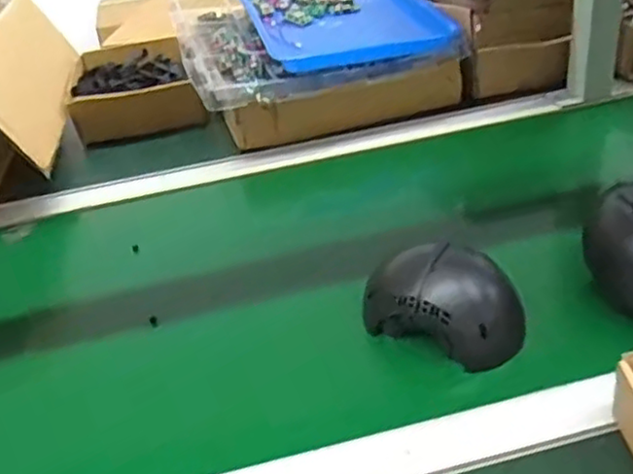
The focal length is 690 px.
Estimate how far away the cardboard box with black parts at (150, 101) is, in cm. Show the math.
Edges: (68, 112), (193, 88)
Actual size ≈ 19.0 cm
Size in the image = √((193 - 68)² + (112 - 88)²) = 127 px
Distance = focal length × actual size / size in the image = 690 × 19.0 / 127 = 103.2 cm
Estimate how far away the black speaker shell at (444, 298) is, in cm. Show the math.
Edges: (362, 308), (524, 309)
Actual size ≈ 13.1 cm
Size in the image = √((524 - 362)² + (309 - 308)²) = 162 px
Distance = focal length × actual size / size in the image = 690 × 13.1 / 162 = 55.8 cm
